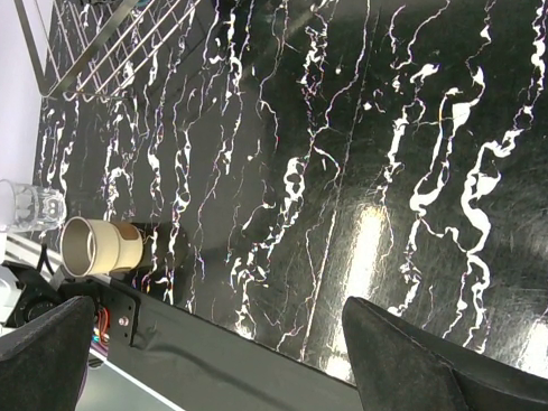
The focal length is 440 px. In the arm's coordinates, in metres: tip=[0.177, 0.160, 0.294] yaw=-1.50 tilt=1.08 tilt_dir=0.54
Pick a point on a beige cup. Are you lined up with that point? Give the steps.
Beige cup: at (96, 246)
Spot straight below the gripper: (437, 279)
Error right in the image ≈ -0.365 m
Error up in the image ≈ 0.036 m
Image right, in the arm's axes = (cos(yaw), sin(yaw)) = (cos(-1.50), sin(-1.50)) = (0.071, -0.997)
Image up, in the arm's axes = (-sin(yaw), cos(yaw)) = (0.997, 0.071)
Move = error right × image right + error up × image up = -0.365 × (0.071, -0.997) + 0.036 × (0.997, 0.071) = (0.010, 0.366) m
Goal = tip + move = (0.177, 0.160) + (0.010, 0.366) = (0.187, 0.526) m
Length of the move = √(0.010² + 0.366²) = 0.366 m
Lined up (within 0.02 m)? 0.366 ≥ 0.02, so no
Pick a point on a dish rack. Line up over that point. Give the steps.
Dish rack: at (99, 45)
Spot straight below the gripper: (437, 279)
Error right in the image ≈ -0.310 m
Error up in the image ≈ 0.257 m
Image right, in the arm's axes = (cos(yaw), sin(yaw)) = (cos(-1.50), sin(-1.50)) = (0.071, -0.997)
Image up, in the arm's axes = (-sin(yaw), cos(yaw)) = (0.997, 0.071)
Move = error right × image right + error up × image up = -0.310 × (0.071, -0.997) + 0.257 × (0.997, 0.071) = (0.234, 0.327) m
Goal = tip + move = (0.177, 0.160) + (0.234, 0.327) = (0.411, 0.487) m
Length of the move = √(0.234² + 0.327²) = 0.402 m
Lined up before the move (within 0.02 m)? 0.402 ≥ 0.02, so no
